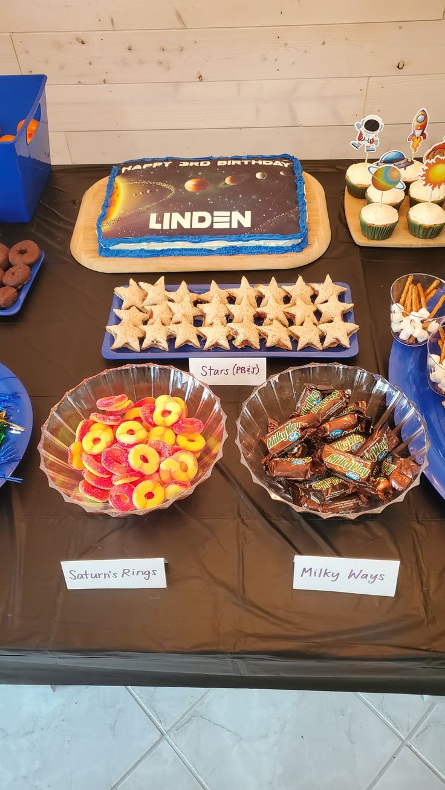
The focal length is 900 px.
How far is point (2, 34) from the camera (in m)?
1.931
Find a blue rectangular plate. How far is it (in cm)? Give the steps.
Position in the image: (232, 349)
Edges: (104, 340), (355, 340)
Span in the image = 355 - 104 = 251 px
Actual span ≈ 37.0 cm
Depth = focal length · actual span / span in the image = 900 · 37.0 / 251 = 132.7 cm
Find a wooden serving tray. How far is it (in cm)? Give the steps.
Position in the image: (198, 261)
Edges: (71, 244), (329, 239)
Span in the image = √((329 - 71)² + (244 - 239)²) = 258 px
Actual span ≈ 42.4 cm
Depth = focal length · actual span / span in the image = 900 · 42.4 / 258 = 147.9 cm
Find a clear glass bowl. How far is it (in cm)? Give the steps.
Position in the image: (334, 377)
Edges: (236, 422), (423, 420)
Span in the image = √((423 - 236)² + (422 - 420)²) = 187 px
Actual span ≈ 25.0 cm
Depth = focal length · actual span / span in the image = 900 · 25.0 / 187 = 120.3 cm
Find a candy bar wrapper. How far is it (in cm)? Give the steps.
Position in the image: (344, 426)
Edges: (316, 432), (370, 420)
Span in the image = √((370 - 316)² + (432 - 420)²) = 55 px
Actual span ≈ 7.0 cm
Depth = focal length · actual span / span in the image = 900 · 7.0 / 55 = 114.5 cm
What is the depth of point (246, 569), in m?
1.116
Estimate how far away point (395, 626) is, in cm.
107.0
